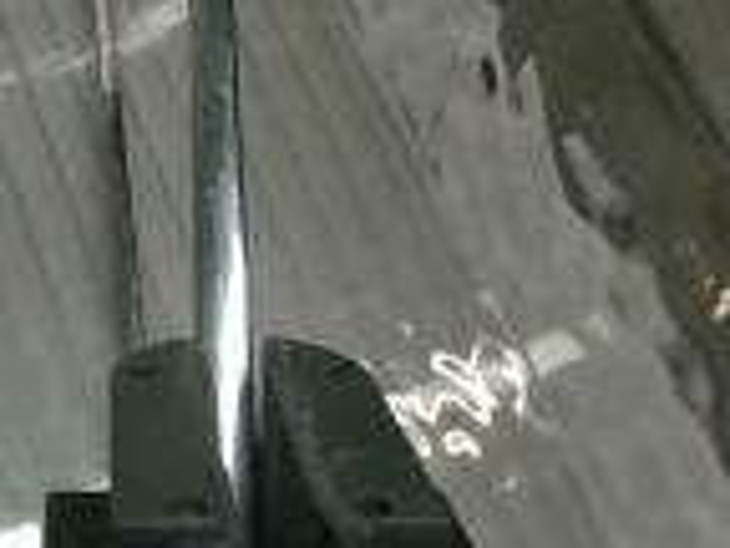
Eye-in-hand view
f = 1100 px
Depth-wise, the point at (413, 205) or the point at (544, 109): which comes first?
point at (544, 109)
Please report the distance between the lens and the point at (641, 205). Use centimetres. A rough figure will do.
20
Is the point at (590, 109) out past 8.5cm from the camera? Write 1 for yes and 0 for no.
1
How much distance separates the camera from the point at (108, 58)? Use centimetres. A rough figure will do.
24
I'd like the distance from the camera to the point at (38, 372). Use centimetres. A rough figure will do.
20
